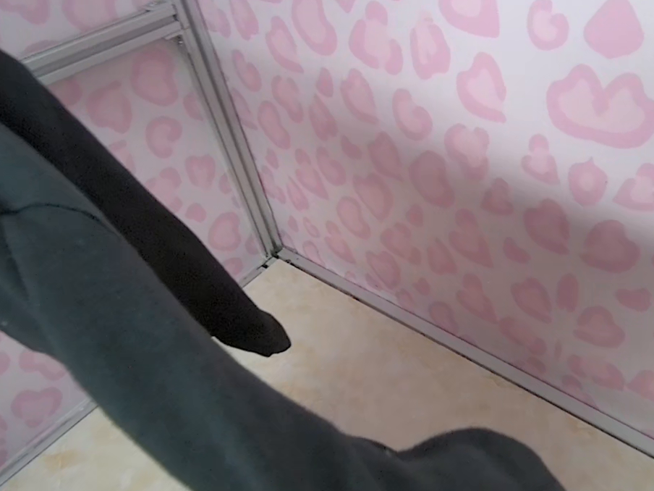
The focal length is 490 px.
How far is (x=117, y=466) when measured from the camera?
703mm

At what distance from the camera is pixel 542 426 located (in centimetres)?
57.1

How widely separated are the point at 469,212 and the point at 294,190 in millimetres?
359

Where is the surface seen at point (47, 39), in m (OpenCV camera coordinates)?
(-0.325, -0.228, 0.705)

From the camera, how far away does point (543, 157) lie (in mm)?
471

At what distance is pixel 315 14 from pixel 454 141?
0.22m

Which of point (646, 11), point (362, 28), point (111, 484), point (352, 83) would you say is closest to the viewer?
point (646, 11)

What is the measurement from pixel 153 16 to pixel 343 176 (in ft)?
1.02

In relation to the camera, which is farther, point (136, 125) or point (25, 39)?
point (136, 125)

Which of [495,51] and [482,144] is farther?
[482,144]

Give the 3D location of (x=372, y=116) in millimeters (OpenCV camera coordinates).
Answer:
(63, -148, 627)

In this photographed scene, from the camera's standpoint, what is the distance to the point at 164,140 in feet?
2.73

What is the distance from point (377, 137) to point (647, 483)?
1.693ft

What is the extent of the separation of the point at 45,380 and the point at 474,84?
738 millimetres

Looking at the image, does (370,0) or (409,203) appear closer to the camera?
(370,0)

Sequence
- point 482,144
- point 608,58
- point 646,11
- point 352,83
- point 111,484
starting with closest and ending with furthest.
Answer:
point 646,11 < point 608,58 < point 482,144 < point 352,83 < point 111,484

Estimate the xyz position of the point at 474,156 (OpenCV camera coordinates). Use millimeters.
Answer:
(169, -93, 537)

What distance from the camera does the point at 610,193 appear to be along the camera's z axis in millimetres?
433

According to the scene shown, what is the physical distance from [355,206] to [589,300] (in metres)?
0.37

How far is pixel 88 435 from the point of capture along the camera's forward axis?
75.5 centimetres

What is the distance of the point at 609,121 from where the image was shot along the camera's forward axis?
40.3 cm

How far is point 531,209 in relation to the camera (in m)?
0.51

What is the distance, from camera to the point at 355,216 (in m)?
0.77
